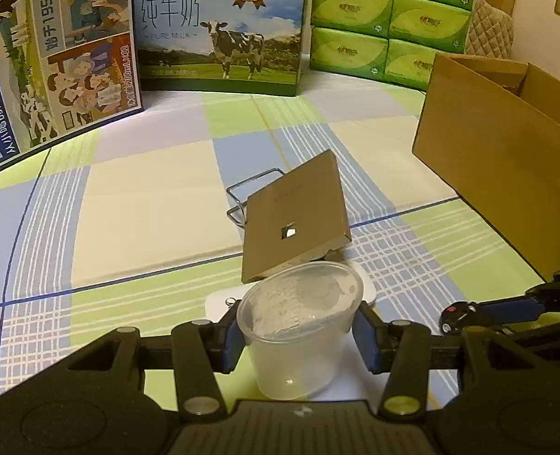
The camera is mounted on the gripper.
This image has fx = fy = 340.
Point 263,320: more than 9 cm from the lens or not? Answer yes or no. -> yes
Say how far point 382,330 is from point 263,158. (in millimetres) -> roughly 274 mm
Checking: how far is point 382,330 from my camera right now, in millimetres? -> It's 108 mm away.
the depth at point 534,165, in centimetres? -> It's roughly 22.5 cm from the lens.
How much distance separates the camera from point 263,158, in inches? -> That's 14.0 in.
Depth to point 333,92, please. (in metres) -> It's about 0.488 m away.
